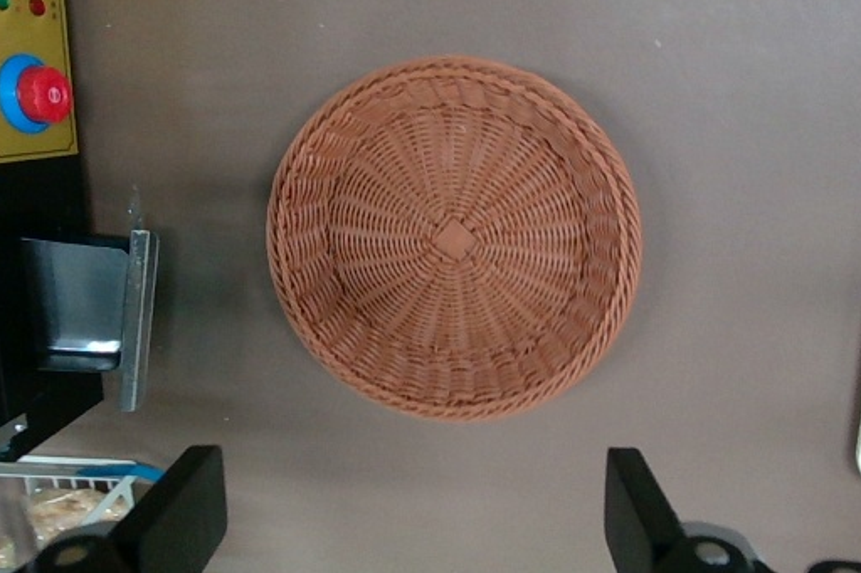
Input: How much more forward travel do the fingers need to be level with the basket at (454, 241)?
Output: Looks like 0.386 m.
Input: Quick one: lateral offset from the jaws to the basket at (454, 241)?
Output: About 0.003 m to the right, I think.
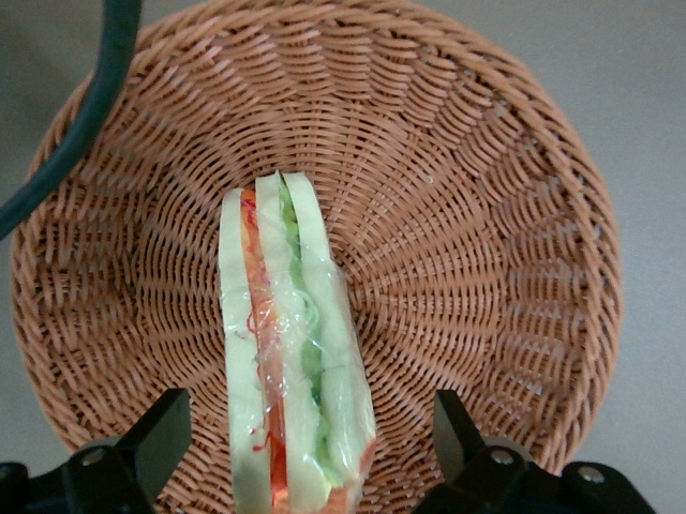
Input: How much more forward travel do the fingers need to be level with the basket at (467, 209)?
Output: Looks like 0.074 m.
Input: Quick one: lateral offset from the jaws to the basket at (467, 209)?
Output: About 0.079 m to the right, I think.
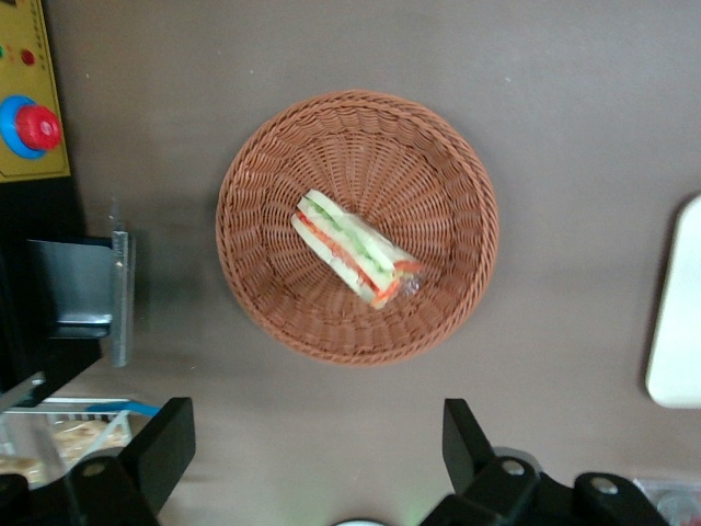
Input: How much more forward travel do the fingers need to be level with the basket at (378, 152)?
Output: Looks like 0.310 m.
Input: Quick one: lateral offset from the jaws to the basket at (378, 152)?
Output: About 0.040 m to the right, I think.
